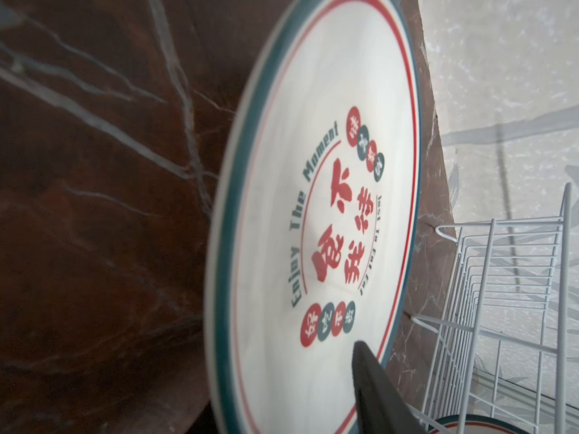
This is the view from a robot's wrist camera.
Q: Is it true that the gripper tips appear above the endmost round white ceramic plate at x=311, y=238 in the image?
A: Nope.
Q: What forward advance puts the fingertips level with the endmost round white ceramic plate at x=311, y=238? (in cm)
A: About 3.7 centimetres, forward only.
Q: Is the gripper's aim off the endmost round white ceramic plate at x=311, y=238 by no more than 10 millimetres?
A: Nope.
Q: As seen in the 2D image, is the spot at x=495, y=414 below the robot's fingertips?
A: Yep.
